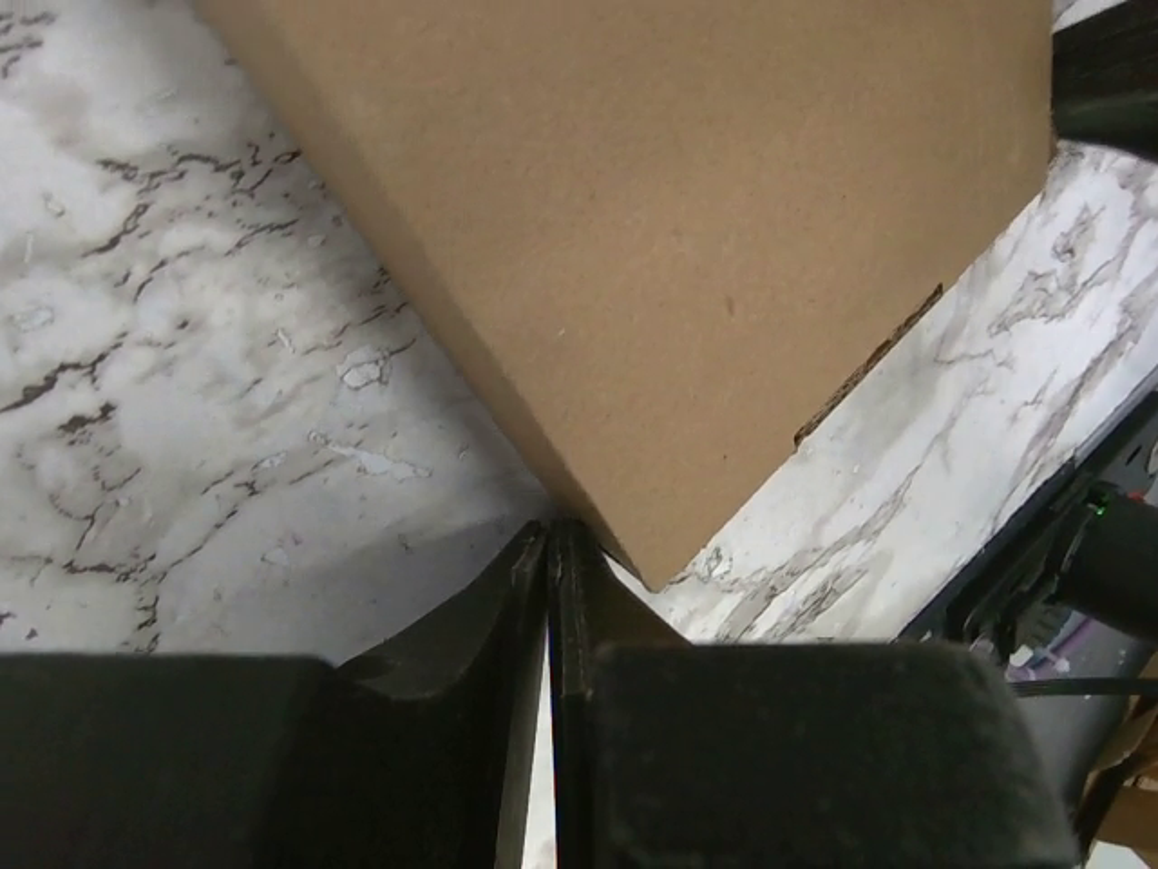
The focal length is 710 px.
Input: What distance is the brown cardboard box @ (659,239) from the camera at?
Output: 10.1 cm.
